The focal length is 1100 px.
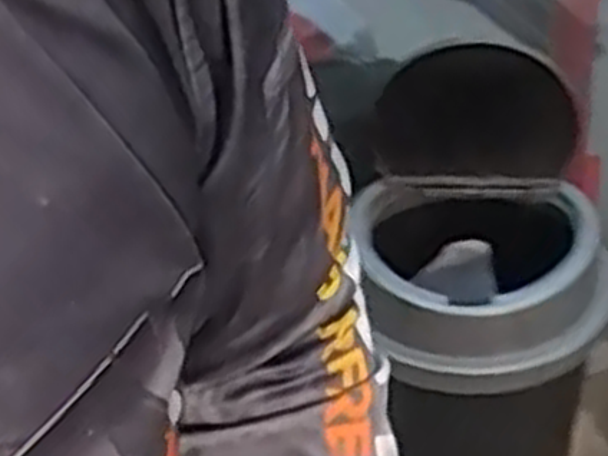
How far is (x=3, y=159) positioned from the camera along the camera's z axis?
226mm

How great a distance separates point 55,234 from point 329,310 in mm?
234

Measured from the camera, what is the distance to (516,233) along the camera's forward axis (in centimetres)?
151.8

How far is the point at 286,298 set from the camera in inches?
16.22

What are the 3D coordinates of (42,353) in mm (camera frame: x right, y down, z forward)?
(-57, 28, 243)

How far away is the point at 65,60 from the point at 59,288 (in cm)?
4.9

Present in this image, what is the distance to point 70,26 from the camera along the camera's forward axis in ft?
0.755

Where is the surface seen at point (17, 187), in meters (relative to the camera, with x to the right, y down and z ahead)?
(-0.058, -0.008, 0.229)

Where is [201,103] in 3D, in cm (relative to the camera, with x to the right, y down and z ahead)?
(-2.4, -2.9, 26.7)

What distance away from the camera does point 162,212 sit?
26.2 cm

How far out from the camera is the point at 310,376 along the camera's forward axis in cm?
45.4

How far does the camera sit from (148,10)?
0.242 meters

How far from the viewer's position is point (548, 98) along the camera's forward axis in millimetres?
1357

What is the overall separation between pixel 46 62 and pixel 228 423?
25.1cm

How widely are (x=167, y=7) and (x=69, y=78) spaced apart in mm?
28

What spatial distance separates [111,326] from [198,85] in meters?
0.060

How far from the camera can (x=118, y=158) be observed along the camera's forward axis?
0.246m
